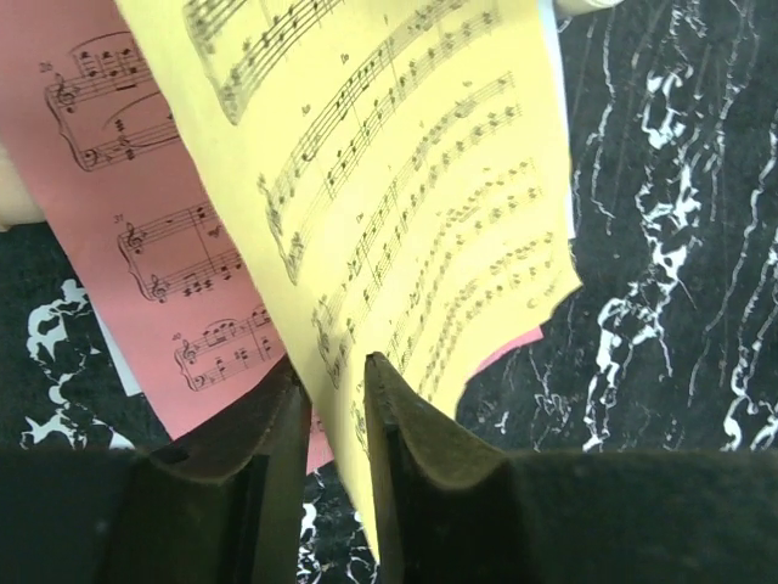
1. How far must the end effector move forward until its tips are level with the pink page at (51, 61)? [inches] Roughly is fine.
approx. 3 inches
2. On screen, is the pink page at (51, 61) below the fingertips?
no
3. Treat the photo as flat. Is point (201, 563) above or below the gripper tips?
below
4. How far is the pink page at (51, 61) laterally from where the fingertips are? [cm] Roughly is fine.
9 centimetres left
